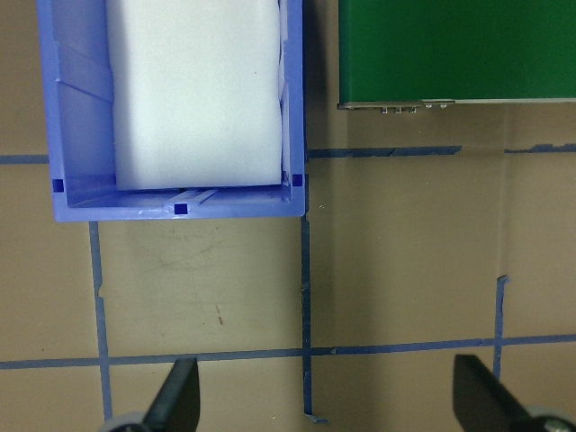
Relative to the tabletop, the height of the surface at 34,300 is 0 millimeters.
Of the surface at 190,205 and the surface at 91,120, the surface at 190,205 is higher.
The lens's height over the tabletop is 478 millimeters.
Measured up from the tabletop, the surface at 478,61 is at 70 millimeters.
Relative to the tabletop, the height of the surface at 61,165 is 137 millimeters.
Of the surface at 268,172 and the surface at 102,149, the surface at 268,172 is lower.
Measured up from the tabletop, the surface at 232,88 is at 31 millimeters.
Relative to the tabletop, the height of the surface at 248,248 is 0 millimeters.
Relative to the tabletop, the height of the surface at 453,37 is 69 millimeters.
